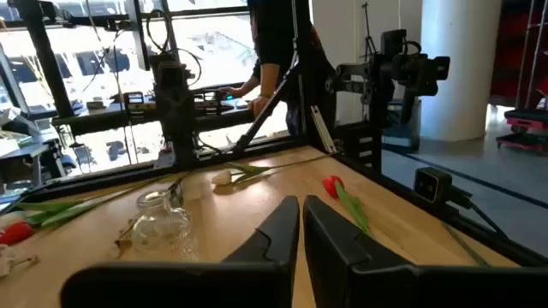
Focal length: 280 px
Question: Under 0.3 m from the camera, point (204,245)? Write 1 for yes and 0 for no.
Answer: 0

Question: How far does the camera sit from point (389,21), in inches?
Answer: 126.5 in

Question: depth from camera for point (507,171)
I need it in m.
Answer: 2.211 m

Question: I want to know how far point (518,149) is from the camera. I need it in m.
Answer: 2.580 m

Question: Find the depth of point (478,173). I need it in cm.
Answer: 223.8 cm

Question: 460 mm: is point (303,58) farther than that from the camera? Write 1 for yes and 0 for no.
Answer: 1

